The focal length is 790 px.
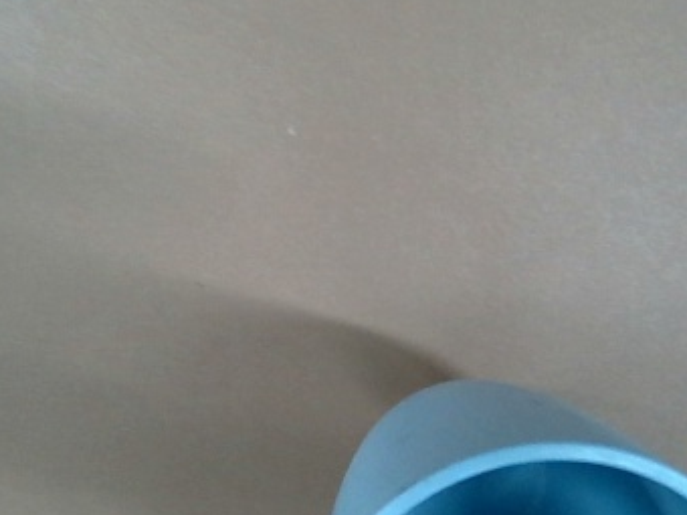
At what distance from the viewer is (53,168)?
0.725 ft

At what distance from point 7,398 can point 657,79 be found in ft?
0.679

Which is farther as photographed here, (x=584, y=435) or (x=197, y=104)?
(x=197, y=104)

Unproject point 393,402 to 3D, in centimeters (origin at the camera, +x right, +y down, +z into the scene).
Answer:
(1.5, 4.3, 22.8)

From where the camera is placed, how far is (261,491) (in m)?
0.230

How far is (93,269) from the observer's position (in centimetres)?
22.4

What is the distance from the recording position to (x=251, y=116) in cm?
22.0

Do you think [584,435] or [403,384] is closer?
[584,435]

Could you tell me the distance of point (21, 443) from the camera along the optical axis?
22.8cm

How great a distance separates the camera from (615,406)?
0.228 m

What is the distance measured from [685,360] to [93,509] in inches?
7.16

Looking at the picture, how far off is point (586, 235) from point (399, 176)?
5.7cm

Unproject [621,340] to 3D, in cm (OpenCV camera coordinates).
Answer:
(8.2, 2.5, 22.7)

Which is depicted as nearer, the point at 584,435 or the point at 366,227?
the point at 584,435

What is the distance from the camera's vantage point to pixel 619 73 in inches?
8.66

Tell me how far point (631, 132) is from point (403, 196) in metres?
0.067

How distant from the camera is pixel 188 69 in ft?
0.718

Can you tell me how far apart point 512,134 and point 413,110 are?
0.029 metres

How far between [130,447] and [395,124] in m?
0.121

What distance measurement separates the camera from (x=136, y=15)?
21.7 centimetres

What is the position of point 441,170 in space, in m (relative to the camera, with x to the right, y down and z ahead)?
(0.028, -0.024, 0.222)
